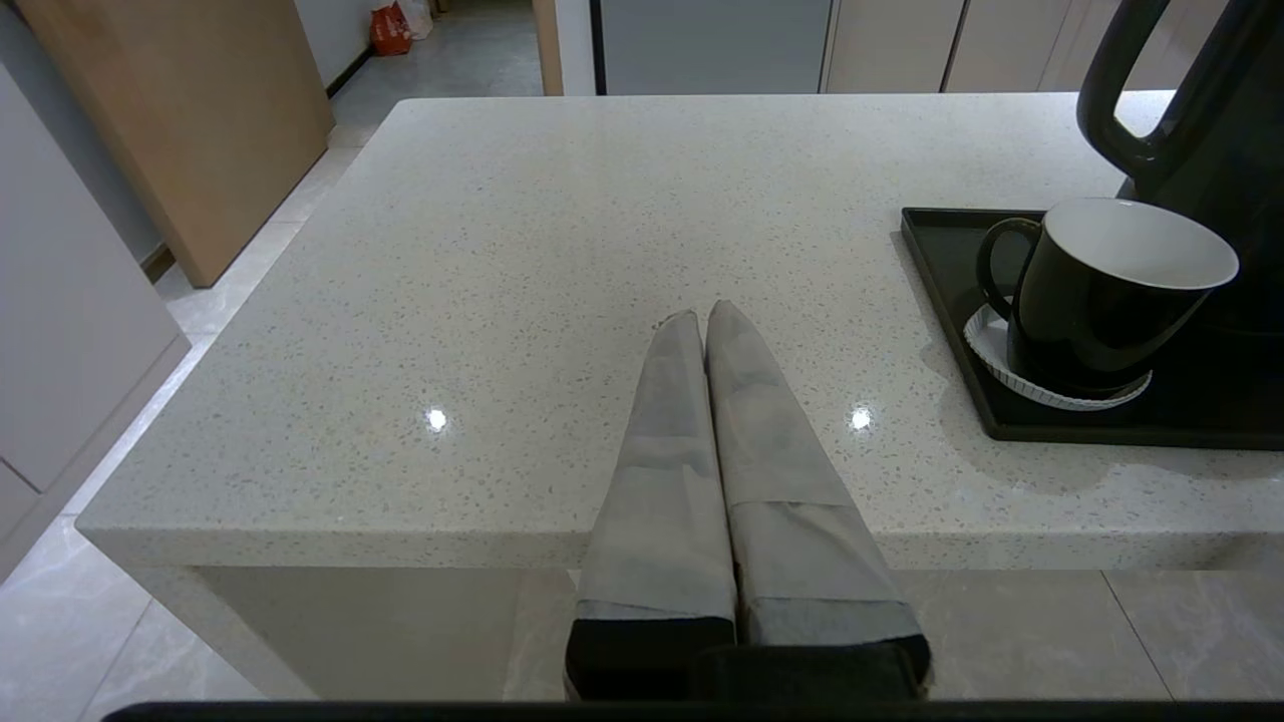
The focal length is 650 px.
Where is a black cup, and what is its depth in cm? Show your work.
Position in the image: (1126, 267)
Edges: (1009, 363), (1154, 206)
Apparent size = √((1154 − 1009)² + (363 − 206)²) = 214 px
True size ≈ 11.5 cm
Depth = focal length × true size ÷ apparent size = 650 × 11.5 ÷ 214 = 34.9 cm
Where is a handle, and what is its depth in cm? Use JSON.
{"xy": [1014, 224], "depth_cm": 39.6}
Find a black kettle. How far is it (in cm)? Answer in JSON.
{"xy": [1201, 166], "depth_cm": 38.2}
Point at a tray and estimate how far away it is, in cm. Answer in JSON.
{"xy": [1210, 404], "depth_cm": 38.2}
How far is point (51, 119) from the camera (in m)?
1.286
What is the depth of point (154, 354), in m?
1.354
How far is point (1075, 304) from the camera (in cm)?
33.5
